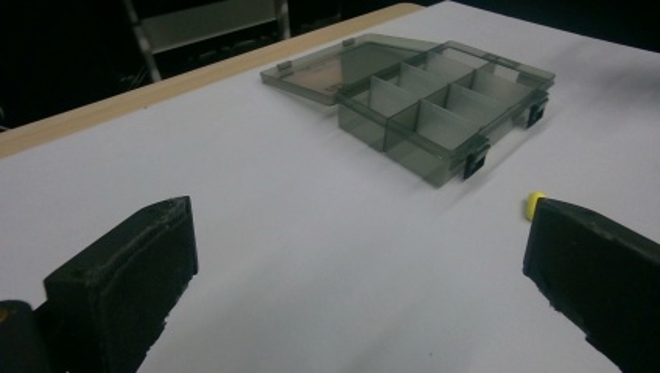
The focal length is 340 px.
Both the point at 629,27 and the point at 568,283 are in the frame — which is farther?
the point at 629,27

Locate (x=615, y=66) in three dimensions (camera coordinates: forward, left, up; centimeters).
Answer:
(45.5, -38.8, 16.4)

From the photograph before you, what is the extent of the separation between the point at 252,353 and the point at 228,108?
273mm

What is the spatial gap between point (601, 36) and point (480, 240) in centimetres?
53.7

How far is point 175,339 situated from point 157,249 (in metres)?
0.168

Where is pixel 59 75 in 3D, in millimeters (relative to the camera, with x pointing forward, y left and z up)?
(1253, 1011, 417)

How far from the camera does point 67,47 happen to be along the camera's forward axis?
48.40 inches

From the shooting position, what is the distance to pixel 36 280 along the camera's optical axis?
0.233m

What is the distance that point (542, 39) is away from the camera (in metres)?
0.520

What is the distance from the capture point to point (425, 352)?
0.199 meters

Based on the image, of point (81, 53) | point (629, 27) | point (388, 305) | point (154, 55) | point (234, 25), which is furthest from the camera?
point (234, 25)

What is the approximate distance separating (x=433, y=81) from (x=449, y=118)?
2.81 inches

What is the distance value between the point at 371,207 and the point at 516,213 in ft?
0.384

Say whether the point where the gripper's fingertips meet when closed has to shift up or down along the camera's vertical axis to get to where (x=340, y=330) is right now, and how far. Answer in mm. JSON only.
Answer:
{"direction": "down", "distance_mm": 81}

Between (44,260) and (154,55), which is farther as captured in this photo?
(154,55)

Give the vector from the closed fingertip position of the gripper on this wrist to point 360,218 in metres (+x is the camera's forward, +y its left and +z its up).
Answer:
(0.156, -0.014, -0.018)

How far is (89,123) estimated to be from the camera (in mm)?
382

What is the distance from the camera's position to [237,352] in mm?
199

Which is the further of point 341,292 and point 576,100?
point 576,100

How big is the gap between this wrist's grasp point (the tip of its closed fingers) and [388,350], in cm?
12.6

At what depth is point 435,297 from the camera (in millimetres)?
222

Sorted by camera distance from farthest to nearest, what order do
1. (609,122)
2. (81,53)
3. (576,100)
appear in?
1. (81,53)
2. (576,100)
3. (609,122)

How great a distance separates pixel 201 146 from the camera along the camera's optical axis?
33.4cm

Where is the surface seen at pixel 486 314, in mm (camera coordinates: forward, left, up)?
(214, -100, -82)

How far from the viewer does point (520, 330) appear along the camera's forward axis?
20.7cm

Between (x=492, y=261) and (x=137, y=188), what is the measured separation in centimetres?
29.4

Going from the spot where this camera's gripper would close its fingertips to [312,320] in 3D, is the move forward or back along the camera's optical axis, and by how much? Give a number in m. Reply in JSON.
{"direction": "forward", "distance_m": 0.099}
